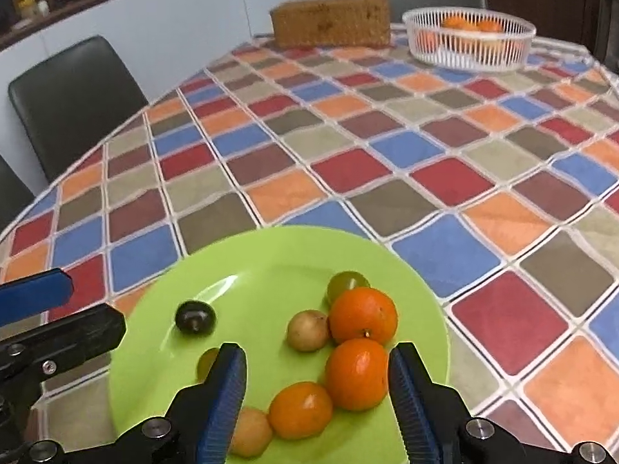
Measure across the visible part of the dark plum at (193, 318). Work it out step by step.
Actual span ~ 2.9 cm
Edges: (174, 318), (216, 318)
Apparent span = 216 - 174 = 42 px
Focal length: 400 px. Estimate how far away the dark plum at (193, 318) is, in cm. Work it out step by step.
Depth = focal length * actual span / apparent span = 400 * 2.9 / 42 = 27.6 cm
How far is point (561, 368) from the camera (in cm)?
21.7
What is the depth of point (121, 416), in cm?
20.8
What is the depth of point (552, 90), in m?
0.542
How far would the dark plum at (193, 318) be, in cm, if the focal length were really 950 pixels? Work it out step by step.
Depth = focal length * actual span / apparent span = 950 * 2.9 / 42 = 65.6 cm
